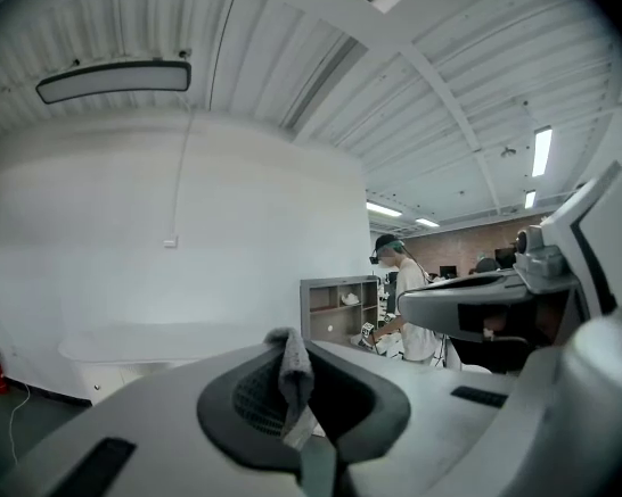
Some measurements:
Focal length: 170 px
**Question:** Locate the cloth and estimate the distance from the camera (m). Don't guess: give "n/a" if it isn't shown.
**Answer:** (296,377), 0.07 m

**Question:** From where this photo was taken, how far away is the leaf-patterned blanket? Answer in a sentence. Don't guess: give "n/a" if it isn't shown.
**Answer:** n/a

